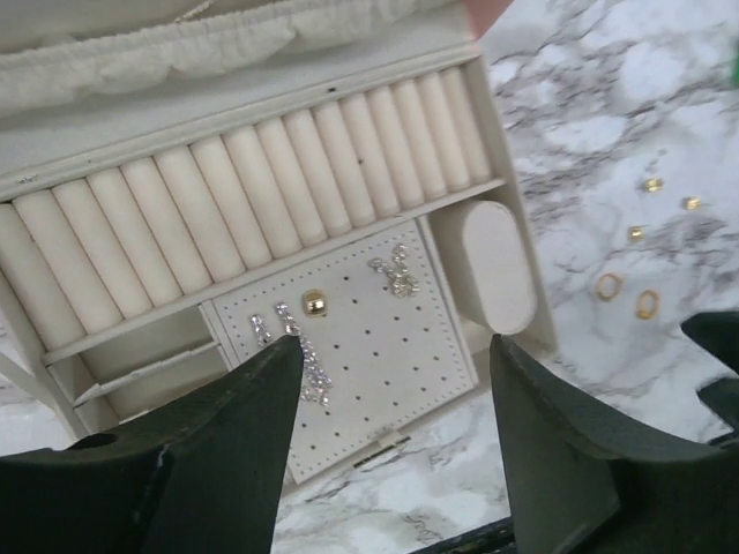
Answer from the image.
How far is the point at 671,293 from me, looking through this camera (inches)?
15.8
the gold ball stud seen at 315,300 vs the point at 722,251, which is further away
point at 722,251
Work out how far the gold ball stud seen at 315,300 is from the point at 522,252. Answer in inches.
4.3
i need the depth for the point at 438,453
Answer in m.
0.355
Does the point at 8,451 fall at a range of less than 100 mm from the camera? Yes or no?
No
